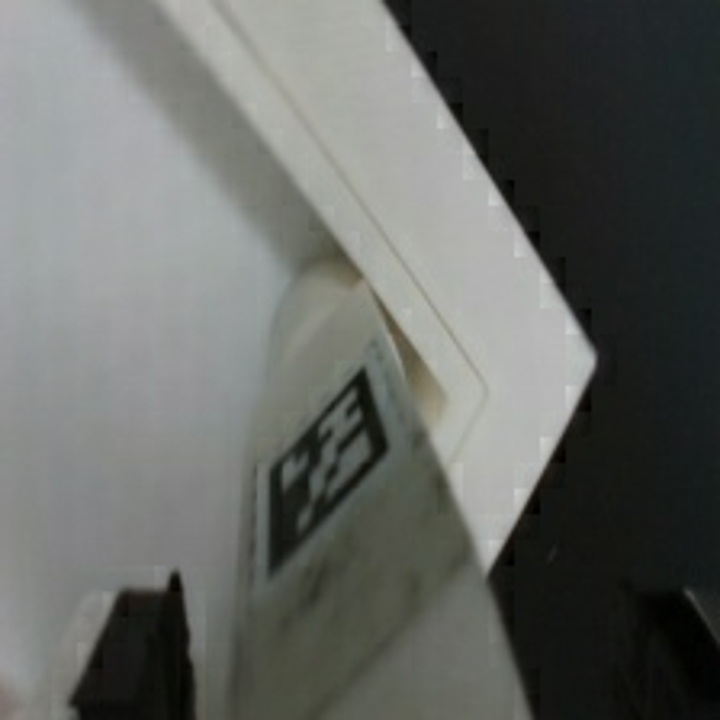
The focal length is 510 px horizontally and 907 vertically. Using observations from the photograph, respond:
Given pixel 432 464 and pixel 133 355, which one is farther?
pixel 133 355

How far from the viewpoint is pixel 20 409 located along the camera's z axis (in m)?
0.14

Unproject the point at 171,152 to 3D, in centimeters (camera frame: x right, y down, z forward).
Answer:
(-4.8, -2.8, 12.8)

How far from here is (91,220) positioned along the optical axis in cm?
12.8

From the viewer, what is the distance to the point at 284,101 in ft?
0.34

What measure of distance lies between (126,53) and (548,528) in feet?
0.49

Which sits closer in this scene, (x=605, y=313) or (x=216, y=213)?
(x=216, y=213)

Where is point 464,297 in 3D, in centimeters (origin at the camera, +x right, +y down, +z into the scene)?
(2.3, -0.8, 11.9)

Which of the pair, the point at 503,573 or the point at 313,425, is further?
the point at 503,573

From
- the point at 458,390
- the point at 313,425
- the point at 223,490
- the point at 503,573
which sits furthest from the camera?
the point at 503,573

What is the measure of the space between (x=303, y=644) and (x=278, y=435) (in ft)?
0.12

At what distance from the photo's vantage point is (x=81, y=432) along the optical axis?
138 mm

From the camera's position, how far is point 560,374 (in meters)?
0.13

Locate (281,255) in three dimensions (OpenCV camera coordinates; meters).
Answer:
(-0.023, -0.015, 0.137)

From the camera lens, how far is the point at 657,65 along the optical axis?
0.475ft

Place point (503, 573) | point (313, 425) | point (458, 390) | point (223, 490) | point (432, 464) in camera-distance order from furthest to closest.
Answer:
point (503, 573), point (223, 490), point (458, 390), point (313, 425), point (432, 464)

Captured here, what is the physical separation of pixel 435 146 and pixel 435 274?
0.02 m

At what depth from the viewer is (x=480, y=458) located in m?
0.13

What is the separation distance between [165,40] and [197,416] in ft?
0.18

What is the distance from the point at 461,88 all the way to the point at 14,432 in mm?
131

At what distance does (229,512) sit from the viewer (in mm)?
149

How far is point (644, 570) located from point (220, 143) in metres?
0.16

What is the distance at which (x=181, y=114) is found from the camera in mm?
126
